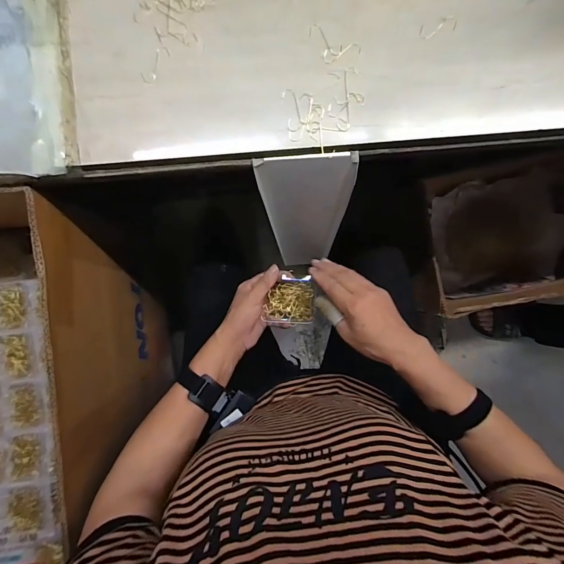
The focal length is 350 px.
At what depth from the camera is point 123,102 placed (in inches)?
14.50

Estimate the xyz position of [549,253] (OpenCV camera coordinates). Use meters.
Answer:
(0.783, -0.083, 1.010)

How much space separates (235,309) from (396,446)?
0.252 meters

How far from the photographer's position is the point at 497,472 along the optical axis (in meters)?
0.378

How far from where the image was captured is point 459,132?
37.9cm

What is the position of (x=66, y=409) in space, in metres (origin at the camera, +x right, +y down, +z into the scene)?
(-0.242, 0.143, 0.387)

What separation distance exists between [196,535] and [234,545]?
0.036 m

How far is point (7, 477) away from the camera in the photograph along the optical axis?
562mm

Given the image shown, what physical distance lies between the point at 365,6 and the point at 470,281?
84.3 cm

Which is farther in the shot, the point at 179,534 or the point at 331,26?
the point at 331,26

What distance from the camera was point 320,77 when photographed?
37.1 centimetres

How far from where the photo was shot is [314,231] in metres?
0.462

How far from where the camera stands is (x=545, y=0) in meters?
0.382

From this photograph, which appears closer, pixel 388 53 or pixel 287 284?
pixel 388 53

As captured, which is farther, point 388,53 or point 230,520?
point 388,53

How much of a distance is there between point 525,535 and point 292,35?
0.495 m

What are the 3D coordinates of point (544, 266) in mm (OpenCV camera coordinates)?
(749, -44, 984)

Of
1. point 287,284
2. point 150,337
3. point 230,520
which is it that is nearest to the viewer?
point 230,520

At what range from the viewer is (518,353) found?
113.9cm

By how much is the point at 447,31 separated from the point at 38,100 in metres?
0.442

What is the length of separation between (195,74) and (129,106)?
7.8 cm

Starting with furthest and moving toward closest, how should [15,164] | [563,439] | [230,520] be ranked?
[563,439], [15,164], [230,520]

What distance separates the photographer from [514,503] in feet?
0.960
